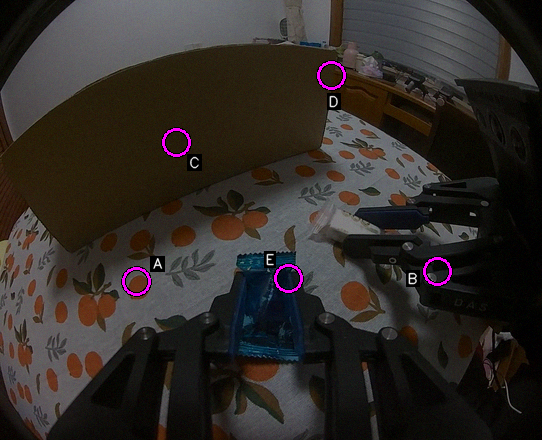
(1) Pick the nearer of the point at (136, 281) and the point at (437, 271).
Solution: point at (437, 271)
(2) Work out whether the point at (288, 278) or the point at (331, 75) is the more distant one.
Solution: point at (331, 75)
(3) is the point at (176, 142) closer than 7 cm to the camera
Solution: No.
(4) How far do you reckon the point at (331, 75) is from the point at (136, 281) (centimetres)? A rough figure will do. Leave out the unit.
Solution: 24
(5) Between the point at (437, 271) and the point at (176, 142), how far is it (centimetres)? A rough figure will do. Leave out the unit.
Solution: 18
